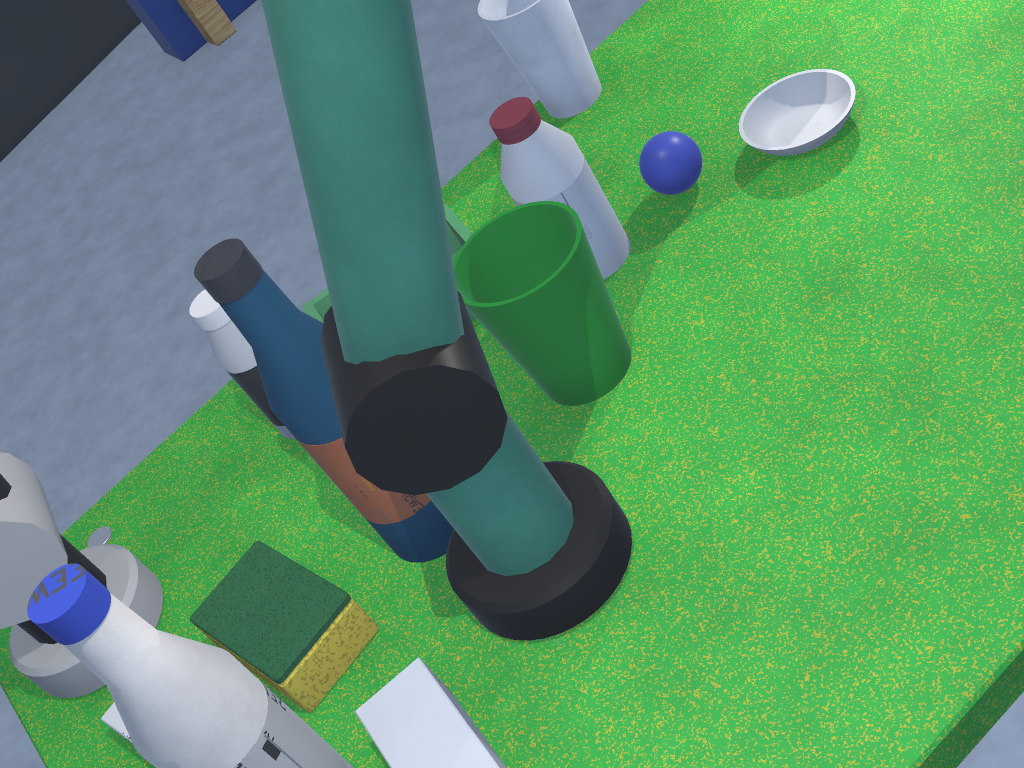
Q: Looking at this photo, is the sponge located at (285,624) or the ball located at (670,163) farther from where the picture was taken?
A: the ball
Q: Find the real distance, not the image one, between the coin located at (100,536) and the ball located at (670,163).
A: around 18.8 in
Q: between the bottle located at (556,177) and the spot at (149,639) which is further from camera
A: the bottle located at (556,177)
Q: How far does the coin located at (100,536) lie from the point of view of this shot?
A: around 39.9 in
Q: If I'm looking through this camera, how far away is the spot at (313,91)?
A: around 22.5 in
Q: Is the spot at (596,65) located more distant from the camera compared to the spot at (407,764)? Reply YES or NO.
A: YES
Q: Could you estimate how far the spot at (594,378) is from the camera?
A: around 34.0 in
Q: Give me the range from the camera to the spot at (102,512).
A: around 40.8 in
